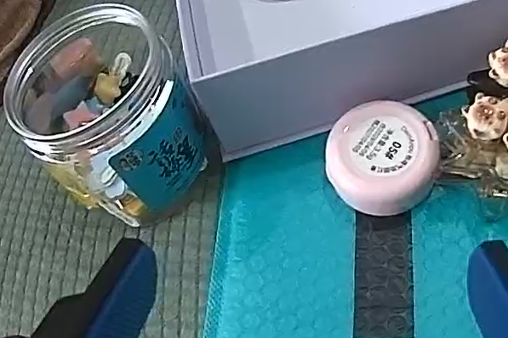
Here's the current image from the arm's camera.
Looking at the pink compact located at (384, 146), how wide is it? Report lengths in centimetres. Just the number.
4.6
